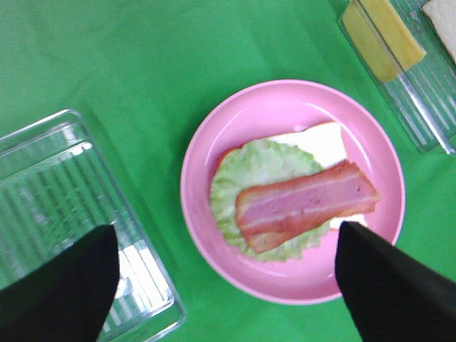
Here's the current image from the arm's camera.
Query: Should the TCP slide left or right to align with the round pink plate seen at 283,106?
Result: Right
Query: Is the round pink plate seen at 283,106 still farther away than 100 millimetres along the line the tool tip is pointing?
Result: Yes
